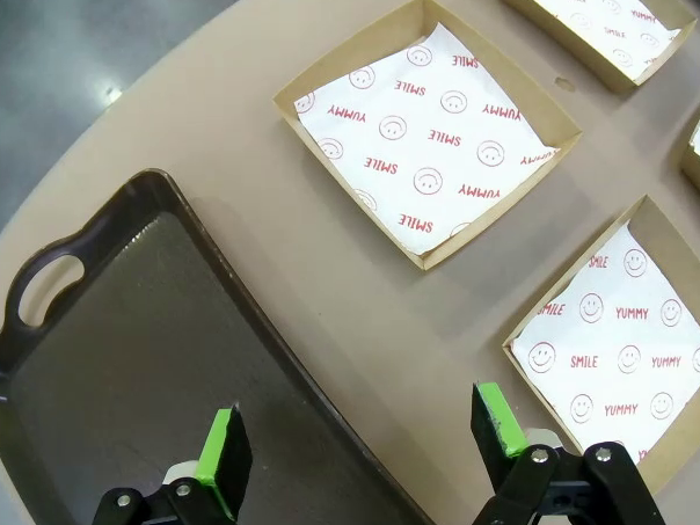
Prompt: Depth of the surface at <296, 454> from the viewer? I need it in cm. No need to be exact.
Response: 23 cm.

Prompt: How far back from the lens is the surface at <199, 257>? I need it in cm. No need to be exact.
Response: 26 cm.

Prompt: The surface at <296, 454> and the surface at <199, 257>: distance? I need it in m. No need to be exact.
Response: 0.14 m.

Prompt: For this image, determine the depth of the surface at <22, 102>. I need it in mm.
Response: 1102 mm.

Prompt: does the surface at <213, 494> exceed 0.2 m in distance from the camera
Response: No.

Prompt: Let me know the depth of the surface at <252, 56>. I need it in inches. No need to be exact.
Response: 11 in.

